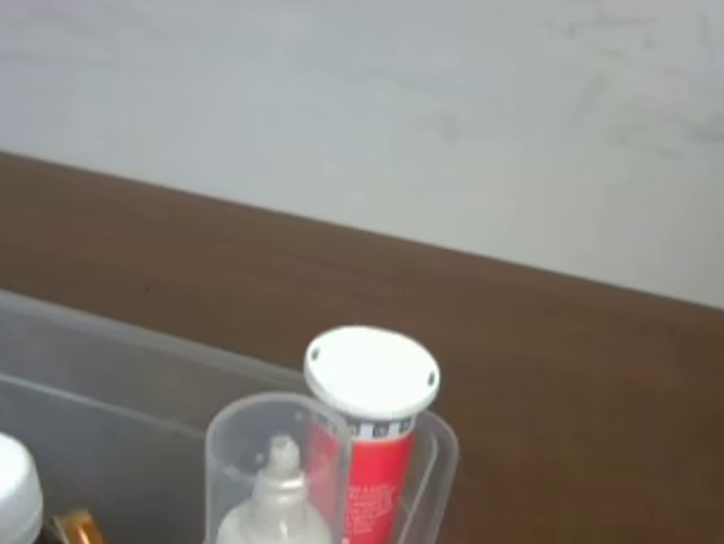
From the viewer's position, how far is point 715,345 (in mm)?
539

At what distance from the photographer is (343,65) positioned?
596 millimetres

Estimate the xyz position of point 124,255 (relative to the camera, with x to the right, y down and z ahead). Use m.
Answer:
(-0.159, -0.010, 0.551)

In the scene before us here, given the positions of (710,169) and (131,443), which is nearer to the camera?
(131,443)

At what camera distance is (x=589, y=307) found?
0.57m

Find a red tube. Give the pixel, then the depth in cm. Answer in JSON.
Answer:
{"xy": [366, 443], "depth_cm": 18.9}

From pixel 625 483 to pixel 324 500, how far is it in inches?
9.78

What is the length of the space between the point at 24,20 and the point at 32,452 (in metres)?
0.45

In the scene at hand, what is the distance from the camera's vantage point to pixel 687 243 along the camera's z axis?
586mm

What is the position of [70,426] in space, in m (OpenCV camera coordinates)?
(-0.104, 0.056, 0.288)

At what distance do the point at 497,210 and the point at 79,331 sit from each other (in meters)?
0.40

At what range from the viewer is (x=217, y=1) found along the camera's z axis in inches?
23.57

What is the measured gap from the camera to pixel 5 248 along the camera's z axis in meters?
0.54

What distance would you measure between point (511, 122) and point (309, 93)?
156 mm

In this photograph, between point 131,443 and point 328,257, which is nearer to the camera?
point 131,443

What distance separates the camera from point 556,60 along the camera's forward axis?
0.56 m

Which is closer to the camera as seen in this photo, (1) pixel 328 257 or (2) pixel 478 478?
(2) pixel 478 478

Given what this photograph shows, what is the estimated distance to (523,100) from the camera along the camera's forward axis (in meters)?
0.57
